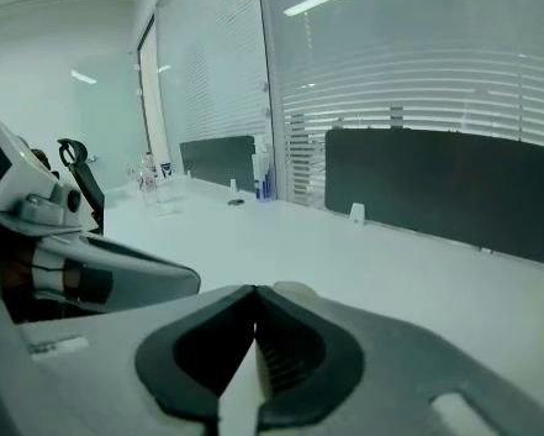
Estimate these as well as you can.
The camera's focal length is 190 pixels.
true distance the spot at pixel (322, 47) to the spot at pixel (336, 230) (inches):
20.3
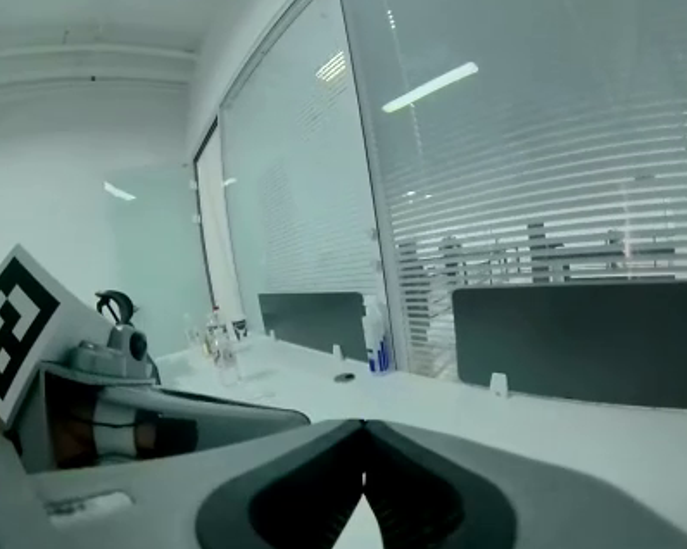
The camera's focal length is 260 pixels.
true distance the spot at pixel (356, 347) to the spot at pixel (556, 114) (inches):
32.4
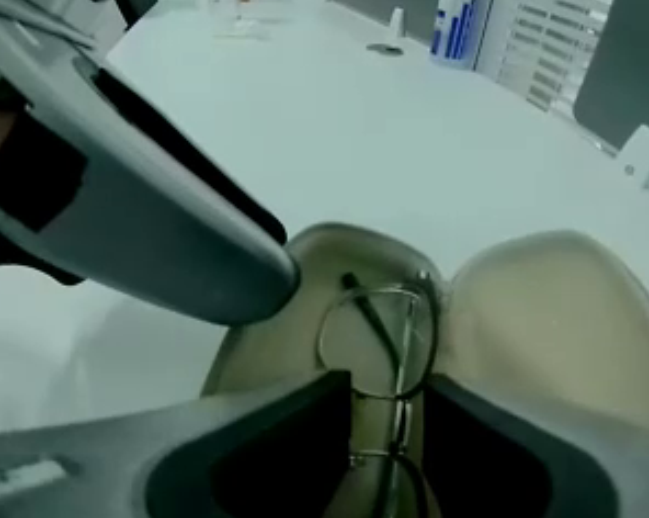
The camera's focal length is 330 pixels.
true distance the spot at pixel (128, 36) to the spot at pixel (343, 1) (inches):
23.5
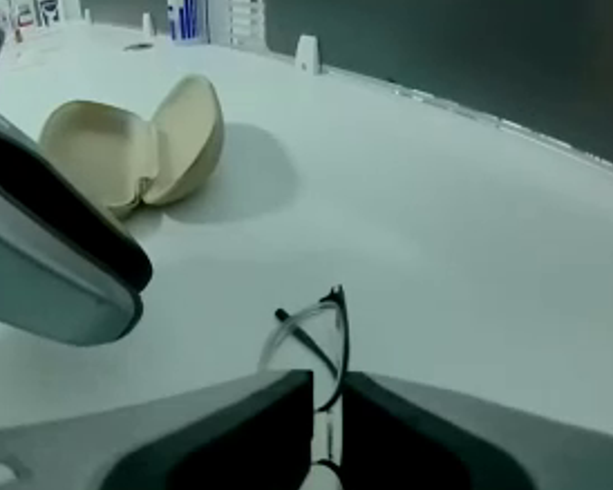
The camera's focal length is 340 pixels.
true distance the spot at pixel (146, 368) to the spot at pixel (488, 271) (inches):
8.2
